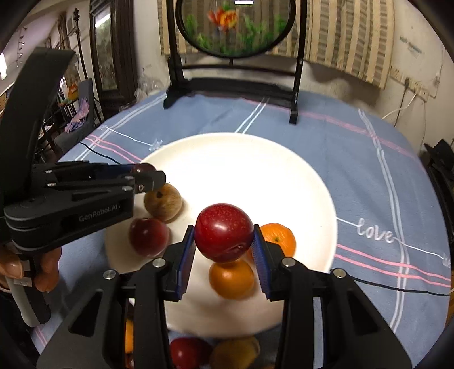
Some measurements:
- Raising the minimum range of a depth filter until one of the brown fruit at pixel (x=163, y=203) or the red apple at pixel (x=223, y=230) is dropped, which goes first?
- The red apple.
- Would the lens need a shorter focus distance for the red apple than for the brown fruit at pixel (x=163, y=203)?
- Yes.
